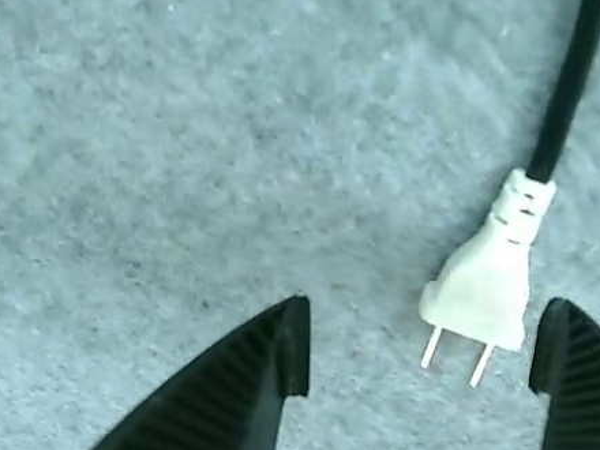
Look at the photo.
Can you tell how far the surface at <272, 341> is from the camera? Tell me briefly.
Close to 4.4 in.

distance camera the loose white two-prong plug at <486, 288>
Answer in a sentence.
The camera is 5.7 in from the loose white two-prong plug at <486, 288>.

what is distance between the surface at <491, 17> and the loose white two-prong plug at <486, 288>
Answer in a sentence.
It's about 2.5 in.

